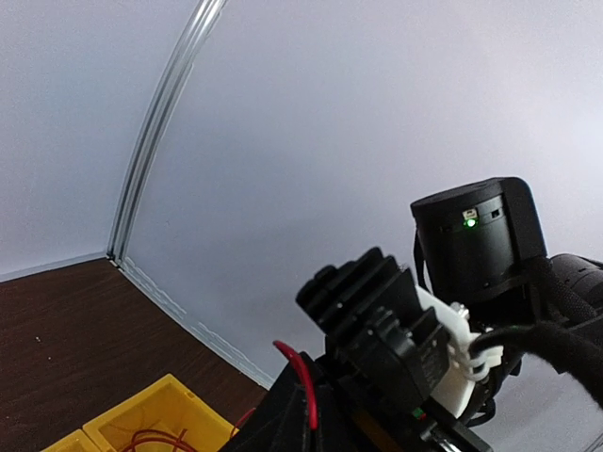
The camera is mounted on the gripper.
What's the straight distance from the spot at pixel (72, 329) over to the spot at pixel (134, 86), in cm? They're about 38.9 cm apart.
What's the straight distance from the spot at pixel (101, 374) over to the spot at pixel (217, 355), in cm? They're about 18.4 cm apart.
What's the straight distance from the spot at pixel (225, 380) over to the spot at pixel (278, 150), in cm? They're about 34.4 cm apart.
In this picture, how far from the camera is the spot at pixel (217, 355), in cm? I'd say 45.3 cm.
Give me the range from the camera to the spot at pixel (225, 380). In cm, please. Roughly 41.4 cm from the viewpoint.
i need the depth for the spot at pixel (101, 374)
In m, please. I'd say 0.310 m.
